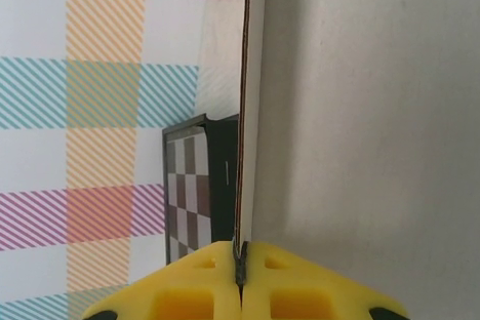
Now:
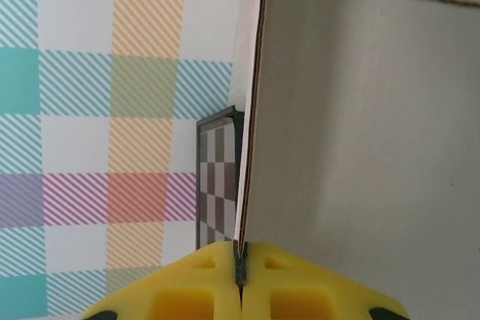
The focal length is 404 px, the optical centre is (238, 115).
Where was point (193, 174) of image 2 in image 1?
[160, 186]
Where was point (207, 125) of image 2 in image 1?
[175, 134]
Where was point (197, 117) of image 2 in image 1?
[163, 125]
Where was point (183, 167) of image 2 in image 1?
[149, 179]
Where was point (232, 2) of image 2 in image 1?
[197, 2]
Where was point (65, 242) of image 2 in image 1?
[19, 267]
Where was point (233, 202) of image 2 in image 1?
[207, 219]
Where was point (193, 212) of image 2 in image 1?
[162, 226]
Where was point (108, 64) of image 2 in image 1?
[62, 70]
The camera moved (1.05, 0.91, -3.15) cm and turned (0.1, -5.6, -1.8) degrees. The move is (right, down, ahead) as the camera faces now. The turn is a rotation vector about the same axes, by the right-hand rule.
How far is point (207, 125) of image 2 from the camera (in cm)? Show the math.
Match in image 1: (175, 134)
Lens distortion: small
Corrected for the turn = (175, 134) rotated by (-0.1, 5.6, 1.8) degrees = (214, 133)
Disparity in y = 133 - 125 = 8 px, too small to triangulate
Depth ≈ 52.8 cm
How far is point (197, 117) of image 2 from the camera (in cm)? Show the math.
Match in image 1: (163, 125)
Lens distortion: small
Corrected for the turn = (163, 125) rotated by (-0.1, 5.6, 1.8) degrees = (203, 124)
Disparity in y = 124 - 117 = 7 px, too small to triangulate
Depth ≈ 58.7 cm
